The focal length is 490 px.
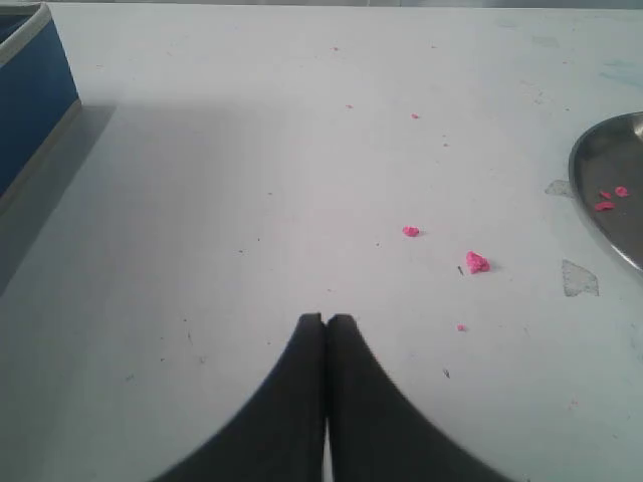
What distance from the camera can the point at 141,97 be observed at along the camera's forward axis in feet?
1.491

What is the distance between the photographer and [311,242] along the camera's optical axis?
309 millimetres

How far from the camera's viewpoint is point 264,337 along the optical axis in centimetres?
25.2

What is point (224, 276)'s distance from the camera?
284 millimetres

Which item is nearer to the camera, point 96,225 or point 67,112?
point 96,225

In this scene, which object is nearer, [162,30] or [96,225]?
[96,225]

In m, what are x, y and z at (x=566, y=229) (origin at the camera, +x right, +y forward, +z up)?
(0.162, 0.327, -0.007)

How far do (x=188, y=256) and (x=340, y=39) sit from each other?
391mm

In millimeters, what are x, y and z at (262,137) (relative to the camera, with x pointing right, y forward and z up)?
(-47, 407, 67)

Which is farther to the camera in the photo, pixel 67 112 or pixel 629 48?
pixel 629 48

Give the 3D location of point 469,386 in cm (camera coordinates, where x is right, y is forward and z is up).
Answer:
(7.1, 23.5, -7.9)

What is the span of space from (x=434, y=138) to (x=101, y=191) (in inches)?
10.27

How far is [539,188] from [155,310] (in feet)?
0.904

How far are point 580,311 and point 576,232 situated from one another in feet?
0.235

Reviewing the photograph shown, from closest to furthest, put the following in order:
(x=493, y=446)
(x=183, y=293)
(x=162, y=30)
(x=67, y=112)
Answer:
(x=493, y=446) < (x=183, y=293) < (x=67, y=112) < (x=162, y=30)

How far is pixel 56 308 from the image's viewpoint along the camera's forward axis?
0.262 metres

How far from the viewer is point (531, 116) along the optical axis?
449 millimetres

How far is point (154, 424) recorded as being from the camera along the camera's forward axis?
216 millimetres

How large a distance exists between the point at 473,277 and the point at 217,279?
0.487 ft

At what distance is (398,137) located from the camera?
414 mm

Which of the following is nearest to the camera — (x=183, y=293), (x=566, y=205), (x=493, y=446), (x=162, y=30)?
(x=493, y=446)

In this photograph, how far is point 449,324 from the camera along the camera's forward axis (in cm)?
26.3

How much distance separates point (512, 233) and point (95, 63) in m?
0.434
